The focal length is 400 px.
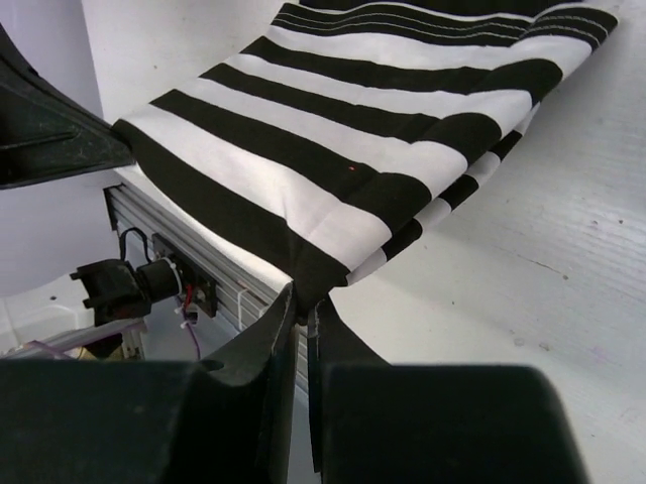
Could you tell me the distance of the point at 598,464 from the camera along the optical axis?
237 millimetres

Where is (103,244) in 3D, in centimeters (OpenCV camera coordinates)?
(-47.8, -0.8, 85.4)

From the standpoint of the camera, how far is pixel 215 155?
200 mm

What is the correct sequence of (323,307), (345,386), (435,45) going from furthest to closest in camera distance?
1. (435,45)
2. (323,307)
3. (345,386)

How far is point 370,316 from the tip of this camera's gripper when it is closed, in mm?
207

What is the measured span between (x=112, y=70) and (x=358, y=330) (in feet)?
1.860

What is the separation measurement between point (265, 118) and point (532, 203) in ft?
0.506

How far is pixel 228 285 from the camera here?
544 millimetres

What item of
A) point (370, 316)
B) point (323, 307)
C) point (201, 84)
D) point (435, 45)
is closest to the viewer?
point (323, 307)

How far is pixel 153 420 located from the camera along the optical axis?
30 mm

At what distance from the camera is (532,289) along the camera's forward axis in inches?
9.22

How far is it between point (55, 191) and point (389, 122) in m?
0.785

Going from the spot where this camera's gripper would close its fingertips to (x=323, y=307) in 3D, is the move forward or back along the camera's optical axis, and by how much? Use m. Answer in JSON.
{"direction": "back", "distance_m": 0.036}

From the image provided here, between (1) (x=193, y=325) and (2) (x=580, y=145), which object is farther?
(1) (x=193, y=325)

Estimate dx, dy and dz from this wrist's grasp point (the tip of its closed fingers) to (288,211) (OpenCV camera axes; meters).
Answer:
(-0.008, -0.031, 0.011)

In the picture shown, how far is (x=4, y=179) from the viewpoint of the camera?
0.237m

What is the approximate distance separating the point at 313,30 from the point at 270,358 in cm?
25.0

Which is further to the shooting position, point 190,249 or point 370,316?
point 190,249

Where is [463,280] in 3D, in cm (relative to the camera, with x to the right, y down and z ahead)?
(9.5, 2.2, 26.7)

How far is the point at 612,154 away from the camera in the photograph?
0.186m

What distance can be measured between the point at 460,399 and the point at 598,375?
0.806 feet

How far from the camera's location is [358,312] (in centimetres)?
35.5

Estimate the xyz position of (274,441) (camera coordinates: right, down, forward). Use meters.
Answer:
(-0.008, 0.030, 0.061)

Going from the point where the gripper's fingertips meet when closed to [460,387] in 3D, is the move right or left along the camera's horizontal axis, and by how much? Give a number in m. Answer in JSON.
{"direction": "right", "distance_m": 0.017}

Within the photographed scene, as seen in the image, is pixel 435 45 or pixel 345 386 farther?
pixel 435 45

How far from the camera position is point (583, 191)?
0.199m

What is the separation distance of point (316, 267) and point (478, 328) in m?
0.178
